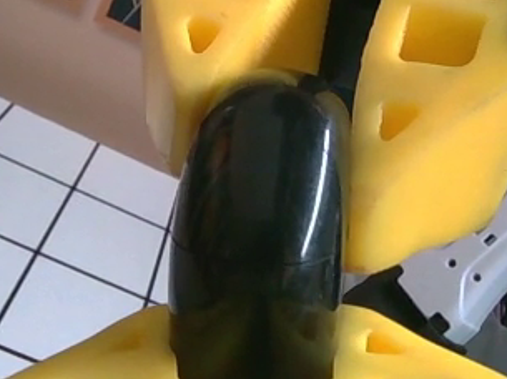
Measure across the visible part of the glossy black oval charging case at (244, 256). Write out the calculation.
Actual size ≈ 1.9 cm
Opposite edges: (170, 250), (340, 264)
Size in the image = √((340 − 170)² + (264 − 250)²) = 171 px
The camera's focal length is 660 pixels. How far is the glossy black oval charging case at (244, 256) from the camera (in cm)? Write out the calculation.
Distance from the camera = focal length × actual size / size in the image = 660 × 1.9 / 171 = 7.3 cm
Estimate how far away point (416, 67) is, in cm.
9.1
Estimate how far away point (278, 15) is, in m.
0.101
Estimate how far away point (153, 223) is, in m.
0.646
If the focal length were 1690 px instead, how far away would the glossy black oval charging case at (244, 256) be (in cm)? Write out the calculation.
Distance from the camera = focal length × actual size / size in the image = 1690 × 1.9 / 171 = 18.8 cm
